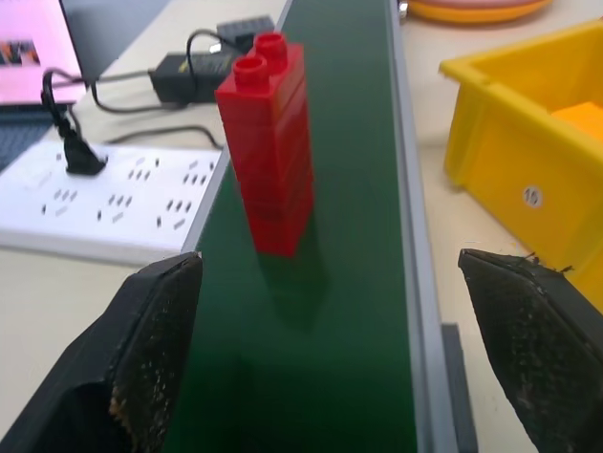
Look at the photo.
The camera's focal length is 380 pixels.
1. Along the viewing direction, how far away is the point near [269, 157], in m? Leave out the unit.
0.121
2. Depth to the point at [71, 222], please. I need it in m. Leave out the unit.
0.261
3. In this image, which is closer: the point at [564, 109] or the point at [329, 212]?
point at [329, 212]
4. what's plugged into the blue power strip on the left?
The power strip is white, not blue, and it has a black plug in it.
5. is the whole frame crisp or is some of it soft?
It's a bit soft overall, with the near gripper fingers and the background looking blurry.
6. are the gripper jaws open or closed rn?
They're open, with a wide gap between the two fingers.
